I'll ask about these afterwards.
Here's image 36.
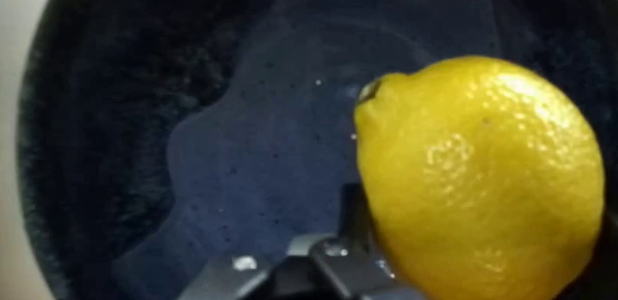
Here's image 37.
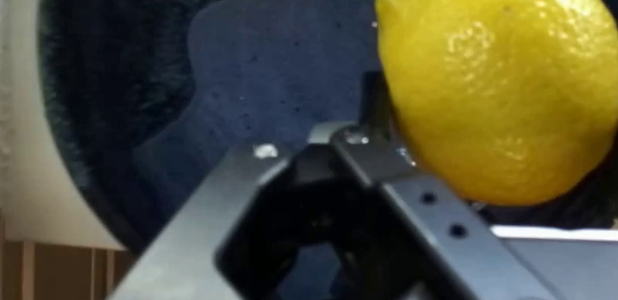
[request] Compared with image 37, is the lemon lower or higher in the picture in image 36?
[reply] Lower
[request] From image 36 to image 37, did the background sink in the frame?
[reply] No
